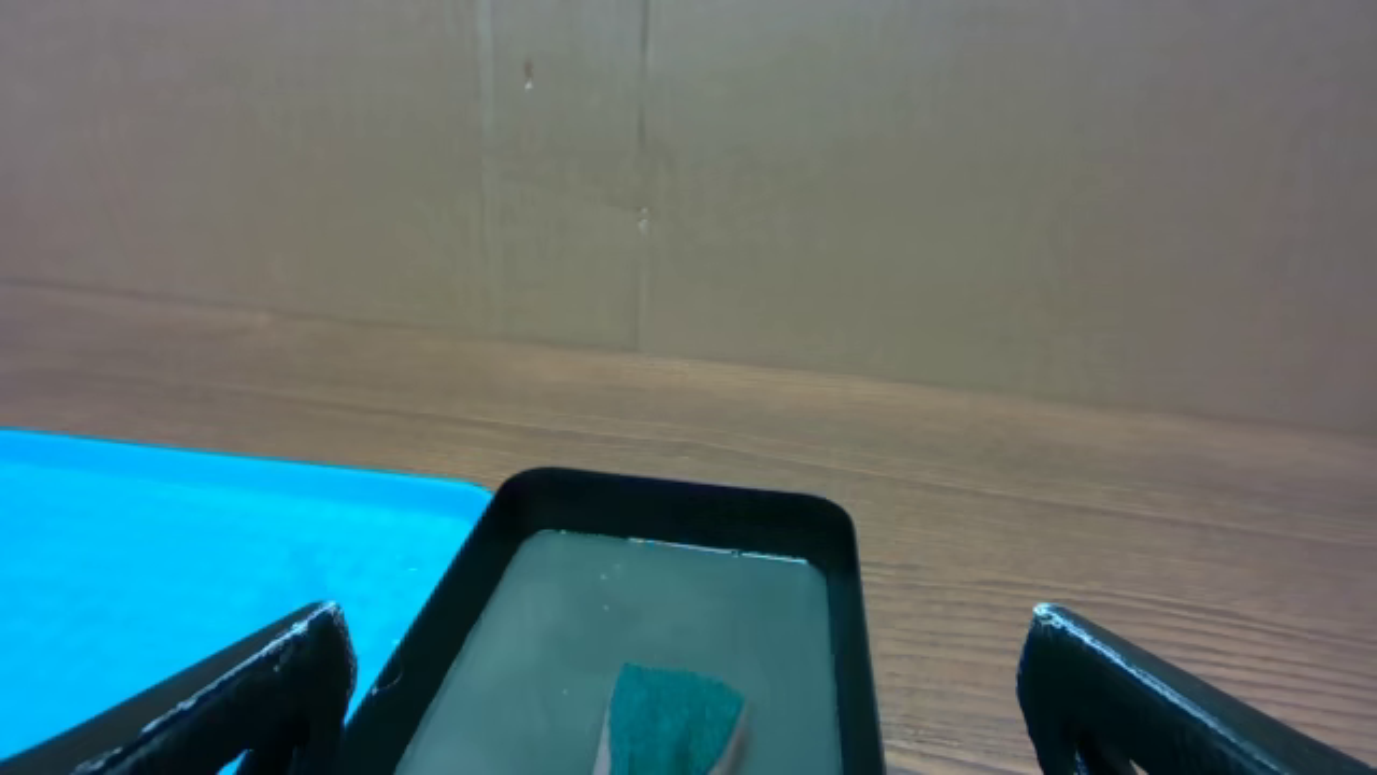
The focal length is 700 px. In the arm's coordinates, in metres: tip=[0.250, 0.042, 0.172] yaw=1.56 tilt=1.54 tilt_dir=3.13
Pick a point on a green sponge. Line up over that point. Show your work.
Green sponge: at (676, 711)
Going straight down, the gripper lands: below the image
Offset right in the image ~ 0.004 m
Offset up in the image ~ 0.124 m
Image right, in the arm's axes = (cos(yaw), sin(yaw)) = (cos(1.56), sin(1.56)) = (0.011, 1.000)
Image up, in the arm's axes = (-sin(yaw), cos(yaw)) = (-1.000, 0.011)
Move = offset right * image right + offset up * image up = 0.004 * (0.011, 1.000) + 0.124 * (-1.000, 0.011) = (-0.124, 0.005) m
Target = tip + move = (0.250, 0.042) + (-0.124, 0.005) = (0.126, 0.047) m
Length of the move = sqrt((-0.124)**2 + 0.005**2) = 0.124 m
Already lined up (within 0.02 m)? 0.124 >= 0.02, so no
